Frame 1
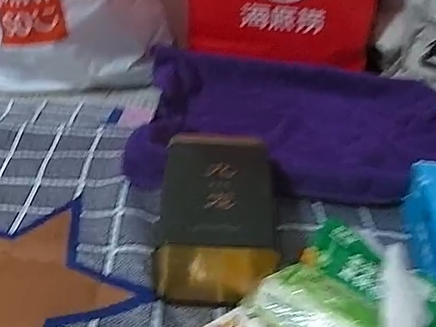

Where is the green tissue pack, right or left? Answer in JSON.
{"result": "right"}
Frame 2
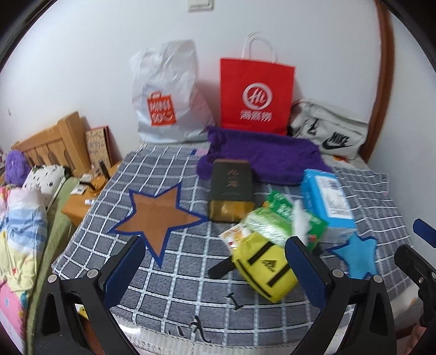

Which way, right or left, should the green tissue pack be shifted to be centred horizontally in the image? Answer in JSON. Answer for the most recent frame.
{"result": "left"}
